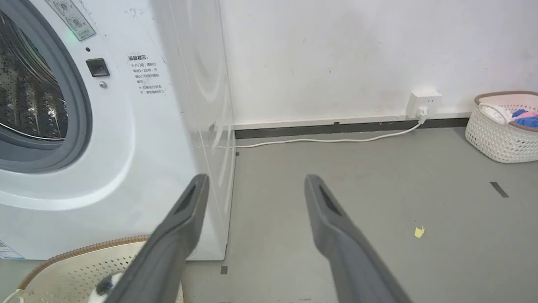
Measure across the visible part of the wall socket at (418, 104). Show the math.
Physical span ≈ 11.7 cm
Edges: (407, 105), (441, 103)
Span in the image = sqrt((441 - 407)^2 + (105 - 103)^2) = 34 px
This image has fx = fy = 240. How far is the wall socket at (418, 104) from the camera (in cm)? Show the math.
Distance from the camera = focal length * physical span / span in the image = 240 * 11.7 / 34 = 82.6 cm
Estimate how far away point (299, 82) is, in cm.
82.9
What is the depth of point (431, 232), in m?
0.612
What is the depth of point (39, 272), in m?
0.454
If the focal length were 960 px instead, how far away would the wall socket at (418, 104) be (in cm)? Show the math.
Distance from the camera = focal length * physical span / span in the image = 960 * 11.7 / 34 = 330.4 cm
